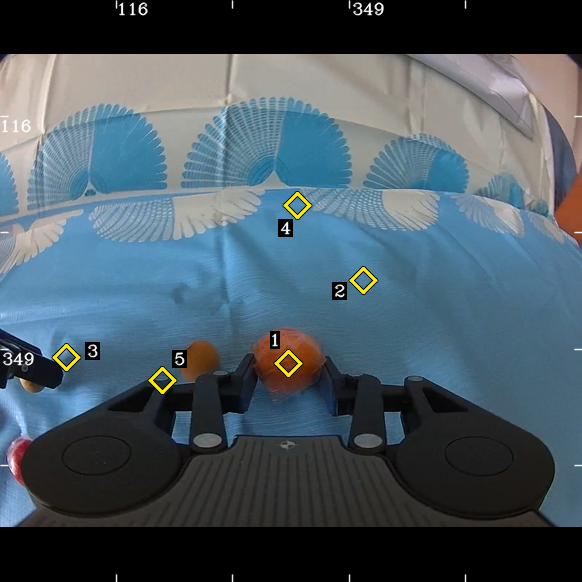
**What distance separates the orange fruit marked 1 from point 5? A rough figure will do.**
Approximately 55 mm

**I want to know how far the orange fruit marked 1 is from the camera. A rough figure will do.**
Approximately 119 mm

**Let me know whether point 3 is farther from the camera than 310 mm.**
Nope

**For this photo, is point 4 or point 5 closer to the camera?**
Point 5

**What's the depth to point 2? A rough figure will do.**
Approximately 230 mm

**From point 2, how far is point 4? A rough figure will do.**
Approximately 161 mm

